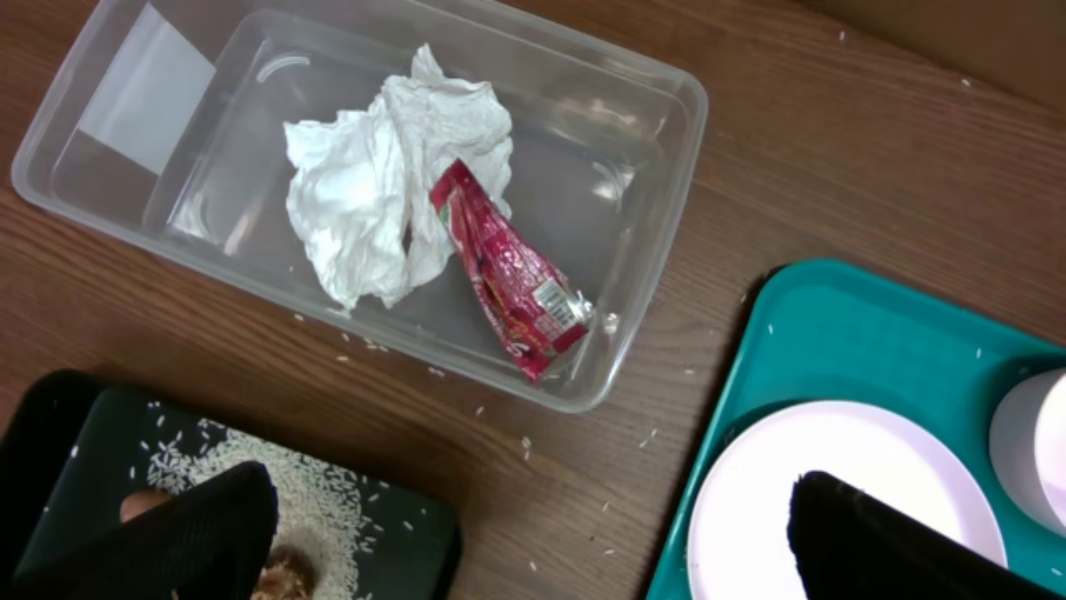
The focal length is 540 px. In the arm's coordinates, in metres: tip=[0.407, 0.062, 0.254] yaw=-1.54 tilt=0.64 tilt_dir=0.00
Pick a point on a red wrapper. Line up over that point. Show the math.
Red wrapper: at (538, 315)
Where the gripper would land: (522, 428)
Offset right in the picture ~ 0.009 m
Offset up in the picture ~ 0.071 m
Picture right, in the arm's axes = (cos(yaw), sin(yaw)) = (cos(-1.54), sin(-1.54)) = (0.031, -1.000)
Picture up, in the arm's axes = (-sin(yaw), cos(yaw)) = (1.000, 0.031)
Move = offset right * picture right + offset up * picture up = 0.009 * (0.031, -1.000) + 0.071 * (1.000, 0.031) = (0.071, -0.007) m
Goal = tip + move = (0.407, 0.062) + (0.071, -0.007) = (0.478, 0.055) m
Distance to move = sqrt(0.071**2 + (-0.007)**2) = 0.071 m
Lined up before the move (within 0.02 m)? 0.071 >= 0.02, so no
